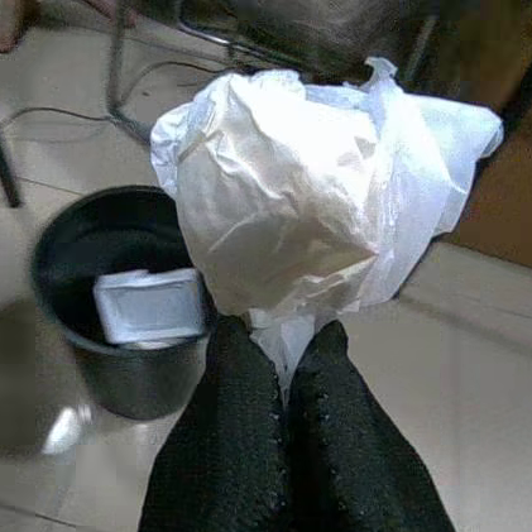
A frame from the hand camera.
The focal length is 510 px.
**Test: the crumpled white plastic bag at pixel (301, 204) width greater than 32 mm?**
yes

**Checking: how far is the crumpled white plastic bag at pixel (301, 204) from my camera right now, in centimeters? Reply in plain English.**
The crumpled white plastic bag at pixel (301, 204) sits 7.5 cm from the camera.

